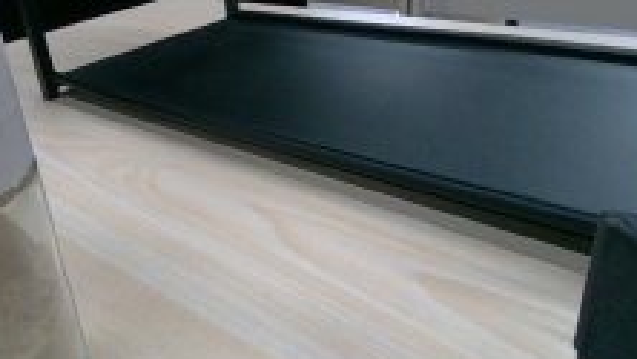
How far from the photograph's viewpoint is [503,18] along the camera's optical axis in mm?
1471

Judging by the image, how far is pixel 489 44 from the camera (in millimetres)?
471

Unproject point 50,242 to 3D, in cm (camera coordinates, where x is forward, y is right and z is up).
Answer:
(15.9, -7.3, -1.7)

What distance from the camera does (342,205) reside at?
0.286 meters

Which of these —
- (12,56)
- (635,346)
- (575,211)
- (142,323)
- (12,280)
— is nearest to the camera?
(635,346)

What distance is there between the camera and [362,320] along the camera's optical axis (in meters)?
0.217

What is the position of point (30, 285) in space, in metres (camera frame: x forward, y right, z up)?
(0.150, -0.074, -0.027)

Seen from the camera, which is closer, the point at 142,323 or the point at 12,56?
the point at 142,323

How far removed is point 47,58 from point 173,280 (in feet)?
0.862

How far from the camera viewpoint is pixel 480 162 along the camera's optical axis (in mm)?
310

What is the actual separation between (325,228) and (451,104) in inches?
5.72

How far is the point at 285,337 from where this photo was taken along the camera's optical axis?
21.0 centimetres

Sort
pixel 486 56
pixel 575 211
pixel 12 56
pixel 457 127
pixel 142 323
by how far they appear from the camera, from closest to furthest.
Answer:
pixel 142 323 → pixel 575 211 → pixel 457 127 → pixel 486 56 → pixel 12 56

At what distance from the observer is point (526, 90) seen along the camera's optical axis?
1.279ft

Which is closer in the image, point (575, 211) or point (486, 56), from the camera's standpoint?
point (575, 211)

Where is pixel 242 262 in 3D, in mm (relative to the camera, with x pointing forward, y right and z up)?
(248, -31, -33)

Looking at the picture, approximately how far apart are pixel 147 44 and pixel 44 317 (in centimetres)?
39.7

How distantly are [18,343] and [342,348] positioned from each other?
0.333 feet

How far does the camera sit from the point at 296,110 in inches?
14.68

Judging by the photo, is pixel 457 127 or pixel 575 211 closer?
pixel 575 211

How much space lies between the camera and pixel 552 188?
0.956 feet

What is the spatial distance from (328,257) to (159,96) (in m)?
0.208
